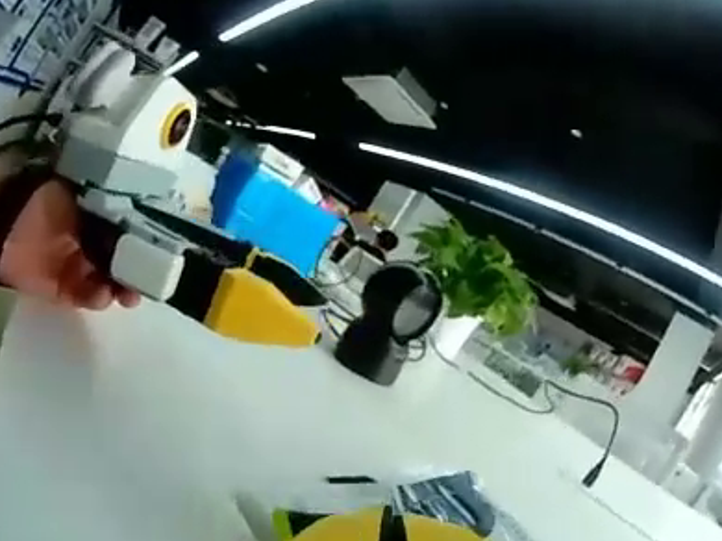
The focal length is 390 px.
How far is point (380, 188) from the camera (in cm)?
575.2
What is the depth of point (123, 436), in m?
0.135
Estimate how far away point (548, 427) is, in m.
0.794
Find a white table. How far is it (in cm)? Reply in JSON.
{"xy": [112, 475], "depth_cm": 11.2}
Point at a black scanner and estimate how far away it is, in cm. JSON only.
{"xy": [385, 327], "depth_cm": 42.7}
